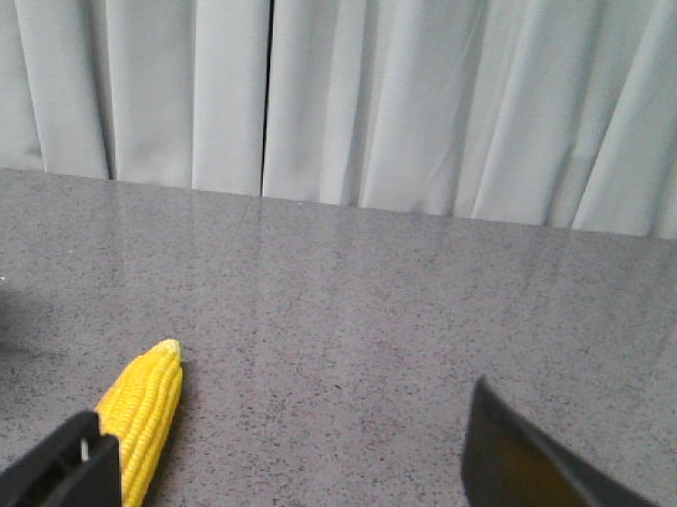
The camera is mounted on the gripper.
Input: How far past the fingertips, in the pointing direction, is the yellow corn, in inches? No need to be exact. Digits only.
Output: 9
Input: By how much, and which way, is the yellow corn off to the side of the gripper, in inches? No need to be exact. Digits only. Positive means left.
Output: +4
